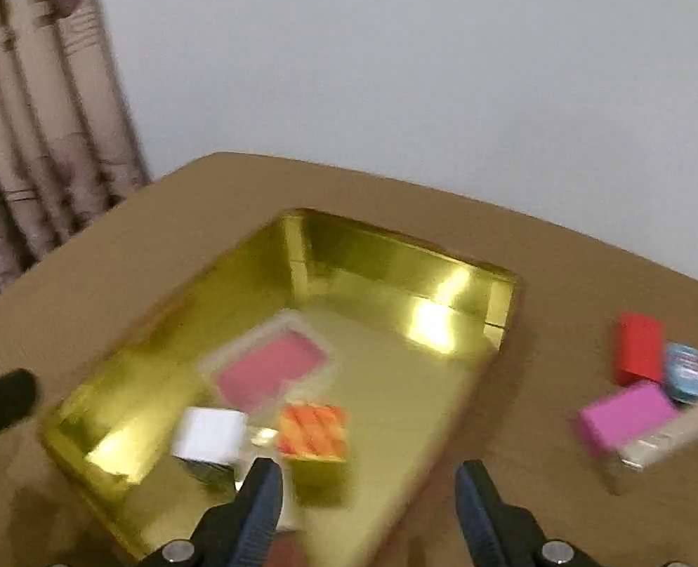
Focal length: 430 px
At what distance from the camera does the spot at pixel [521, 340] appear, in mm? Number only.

270

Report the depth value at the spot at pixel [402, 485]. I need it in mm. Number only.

201

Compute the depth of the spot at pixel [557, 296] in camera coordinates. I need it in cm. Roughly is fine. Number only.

30

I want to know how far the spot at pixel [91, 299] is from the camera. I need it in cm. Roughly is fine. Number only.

36

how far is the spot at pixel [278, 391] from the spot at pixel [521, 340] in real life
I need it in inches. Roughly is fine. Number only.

6

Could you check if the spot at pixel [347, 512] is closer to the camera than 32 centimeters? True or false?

True.

